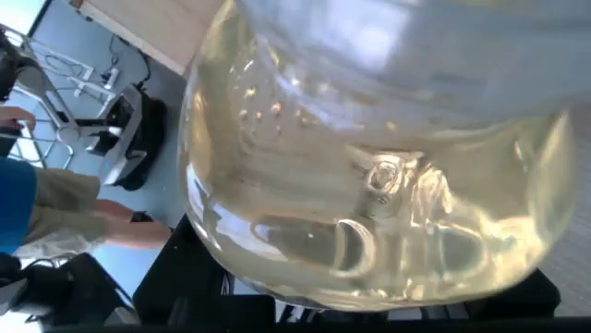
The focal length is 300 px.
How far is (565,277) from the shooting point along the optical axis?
31.5cm

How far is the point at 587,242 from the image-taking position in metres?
0.317

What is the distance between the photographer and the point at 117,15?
625mm

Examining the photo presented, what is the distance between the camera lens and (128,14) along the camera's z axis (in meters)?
0.637

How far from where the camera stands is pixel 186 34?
739mm
